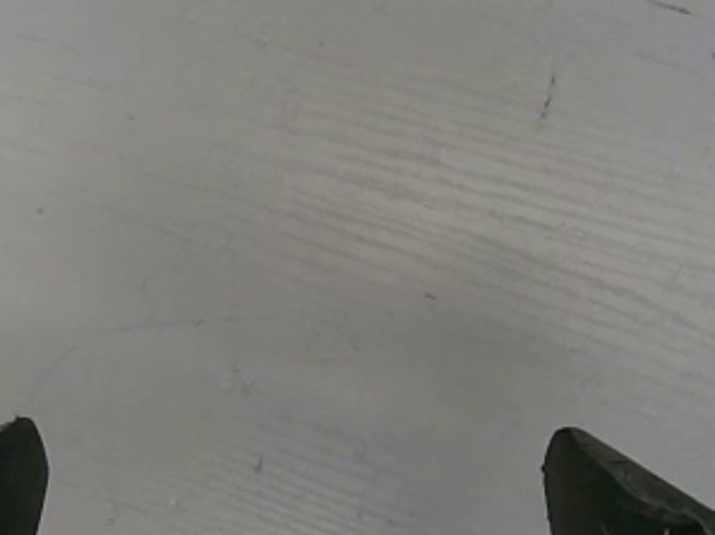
**Depth of the spot at pixel (x=202, y=185) from the viewer? I need it in centimeters. No need to be exact. Just the number.**
27

**Find the depth of the spot at pixel (x=178, y=373). I need it in centimeters. No need to be exact. Just the number.**
27

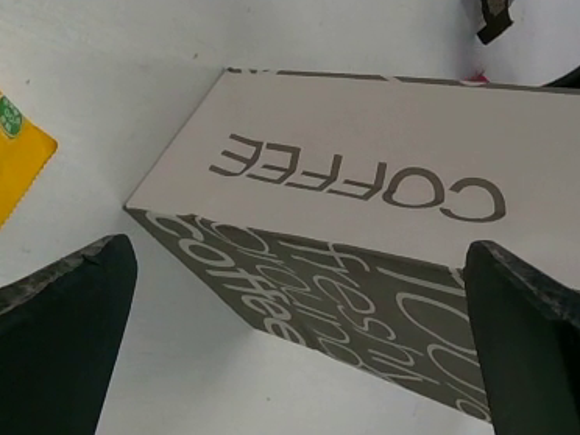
**Depth of the spot at pixel (x=426, y=184) from the viewer? I need it in centimeters. No need to be exact. Just the number.**
23

**Find the depth of the spot at pixel (x=509, y=245). I need it in centimeters. No need to be exact. Just the number.**
20

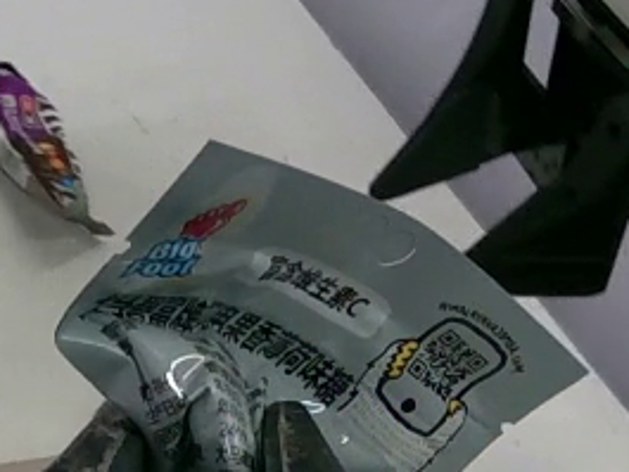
**Depth of the spot at pixel (x=100, y=39) from the viewer? I need it in centimeters. No need to be exact. Just the number.**
69

**Find the depth of the spot at pixel (x=148, y=285). I need it in centimeters. No need to be exact. Just the number.**
15

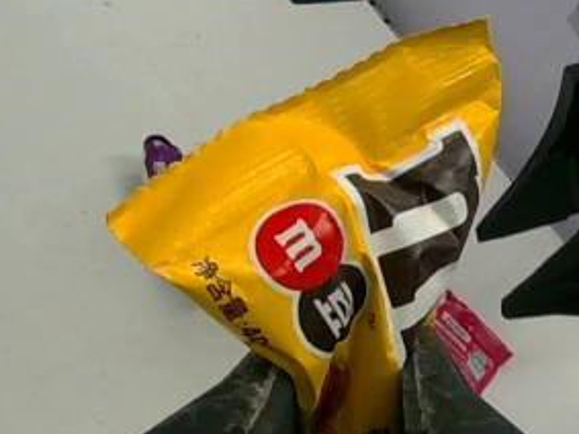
**Depth of the spot at pixel (x=62, y=74) from the viewer? I need it in centimeters. No need to be exact. Just the number.**
65

**Find the depth of the spot at pixel (x=72, y=385). I need it in centimeters. No need to be exact. Just the number.**
50

